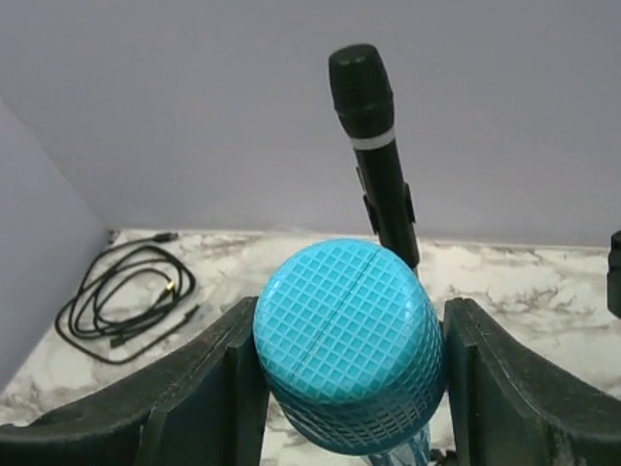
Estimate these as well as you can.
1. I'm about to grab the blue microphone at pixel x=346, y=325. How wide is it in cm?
About 4.4 cm across.
